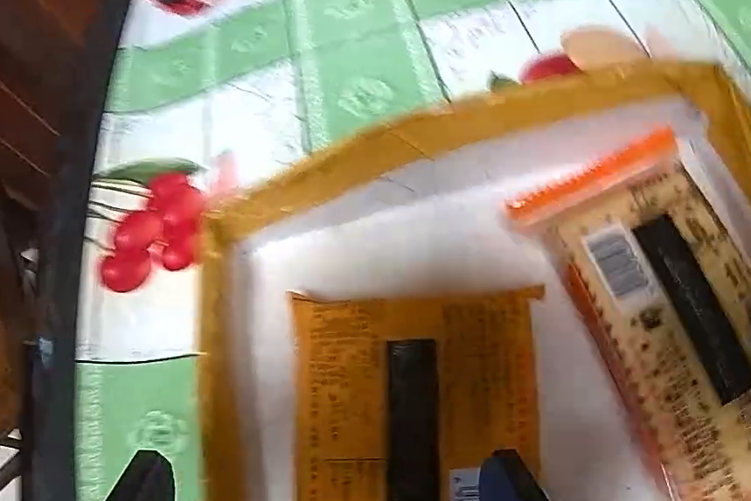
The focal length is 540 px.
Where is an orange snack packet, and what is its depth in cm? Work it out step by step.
Pixel: (351, 427)
Edges: (294, 436), (540, 449)
Size in the image = √((540 - 294)² + (449 - 436)²) = 246 px
Actual size ≈ 6.6 cm
Distance = focal length × actual size / size in the image = 540 × 6.6 / 246 = 14.5 cm
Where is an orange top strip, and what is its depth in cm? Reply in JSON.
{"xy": [599, 176], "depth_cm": 14.2}
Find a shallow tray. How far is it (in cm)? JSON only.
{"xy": [255, 392], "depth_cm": 17.1}
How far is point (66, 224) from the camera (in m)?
0.221
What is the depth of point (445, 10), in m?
0.211
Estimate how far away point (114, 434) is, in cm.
17.7
